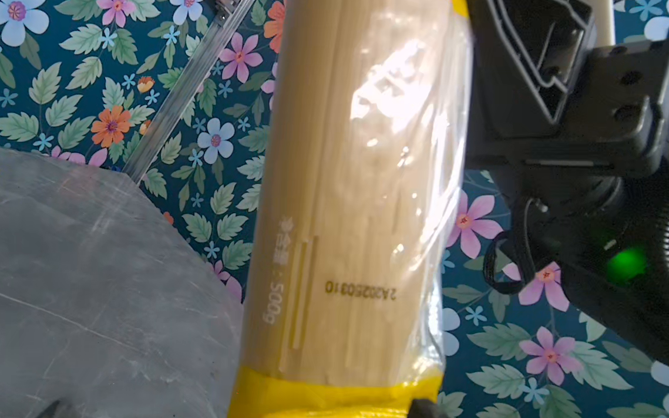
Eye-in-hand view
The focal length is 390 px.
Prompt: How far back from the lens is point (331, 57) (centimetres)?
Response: 13.2 cm

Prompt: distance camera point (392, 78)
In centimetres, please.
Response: 13.9 cm

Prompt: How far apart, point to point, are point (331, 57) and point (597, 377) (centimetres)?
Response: 64.6 cm

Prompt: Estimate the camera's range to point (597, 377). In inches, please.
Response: 24.4 in

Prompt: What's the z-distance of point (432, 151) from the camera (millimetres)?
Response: 148 mm

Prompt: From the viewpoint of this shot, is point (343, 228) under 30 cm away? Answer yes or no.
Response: yes

